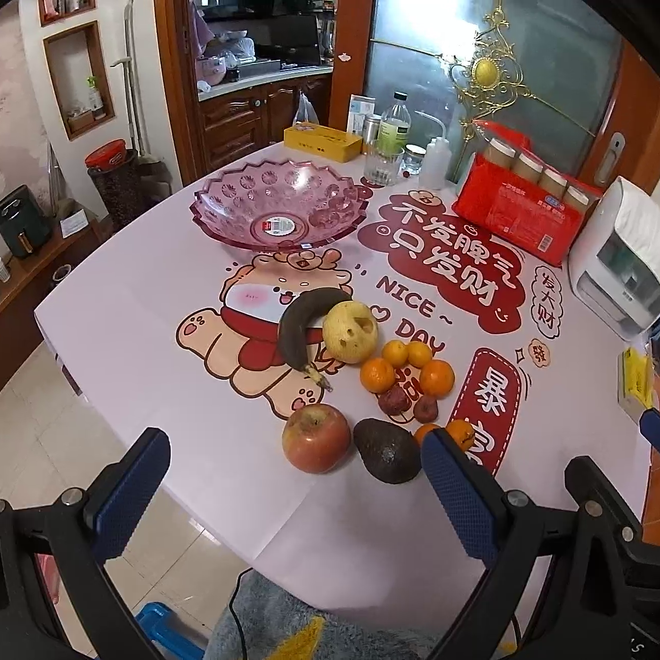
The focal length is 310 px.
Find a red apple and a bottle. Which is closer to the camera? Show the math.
Red apple: pixel (318, 439), depth ≈ 27.4 cm
Bottle: pixel (394, 127), depth ≈ 56.9 cm
Compare the depths: 27.4 < 56.9
Closer: red apple
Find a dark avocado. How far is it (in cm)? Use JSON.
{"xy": [386, 452], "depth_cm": 27.5}
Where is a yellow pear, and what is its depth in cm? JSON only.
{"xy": [351, 333], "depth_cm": 33.2}
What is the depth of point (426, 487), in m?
0.297
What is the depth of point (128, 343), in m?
0.383
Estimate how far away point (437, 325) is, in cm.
41.0
